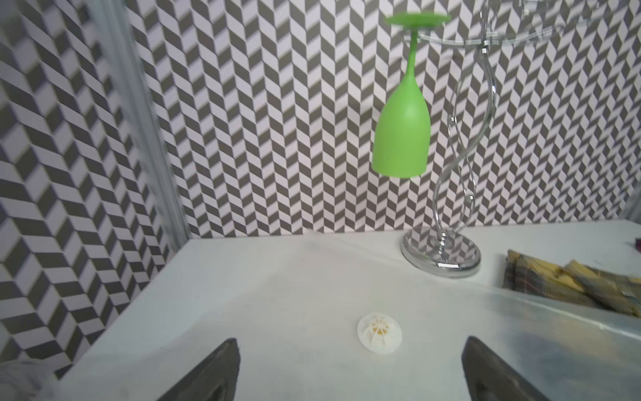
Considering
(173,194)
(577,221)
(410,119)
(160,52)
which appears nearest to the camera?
(410,119)

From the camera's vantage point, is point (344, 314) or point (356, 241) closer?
point (344, 314)

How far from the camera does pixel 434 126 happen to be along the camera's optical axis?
46.3 cm

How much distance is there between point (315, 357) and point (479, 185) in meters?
0.505

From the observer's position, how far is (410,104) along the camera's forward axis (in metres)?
0.283

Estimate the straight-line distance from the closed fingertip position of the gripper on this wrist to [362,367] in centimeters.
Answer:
18.6

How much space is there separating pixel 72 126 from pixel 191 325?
0.898ft

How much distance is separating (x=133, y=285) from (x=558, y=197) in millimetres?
927

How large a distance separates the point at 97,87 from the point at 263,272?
0.336m

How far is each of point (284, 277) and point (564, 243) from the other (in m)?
0.583

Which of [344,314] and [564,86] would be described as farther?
[564,86]

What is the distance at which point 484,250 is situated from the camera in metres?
0.443

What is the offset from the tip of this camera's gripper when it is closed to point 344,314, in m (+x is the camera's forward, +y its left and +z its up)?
(0.208, -0.016, -0.084)

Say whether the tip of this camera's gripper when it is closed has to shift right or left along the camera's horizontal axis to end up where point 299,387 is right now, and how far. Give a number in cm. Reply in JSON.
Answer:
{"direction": "left", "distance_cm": 3.3}

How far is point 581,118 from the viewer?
1.618ft

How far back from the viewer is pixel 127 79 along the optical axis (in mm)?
335

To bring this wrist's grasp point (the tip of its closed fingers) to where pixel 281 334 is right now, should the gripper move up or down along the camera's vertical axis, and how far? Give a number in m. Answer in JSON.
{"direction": "down", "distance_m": 0.094}

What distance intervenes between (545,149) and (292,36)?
0.588m

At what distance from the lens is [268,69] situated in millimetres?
376

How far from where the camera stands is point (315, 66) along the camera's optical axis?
38.1 cm

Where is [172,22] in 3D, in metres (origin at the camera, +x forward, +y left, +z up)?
(0.334, 0.239, 0.261)

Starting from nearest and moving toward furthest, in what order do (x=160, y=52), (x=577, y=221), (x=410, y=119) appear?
(x=410, y=119), (x=160, y=52), (x=577, y=221)

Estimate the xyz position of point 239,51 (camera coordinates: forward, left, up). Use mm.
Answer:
(361, 150, 237)

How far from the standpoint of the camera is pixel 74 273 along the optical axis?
27.5 centimetres

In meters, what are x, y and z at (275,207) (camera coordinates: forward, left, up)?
(0.481, 0.121, 0.003)

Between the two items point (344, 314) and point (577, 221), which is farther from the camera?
point (577, 221)

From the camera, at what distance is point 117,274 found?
33.3 cm
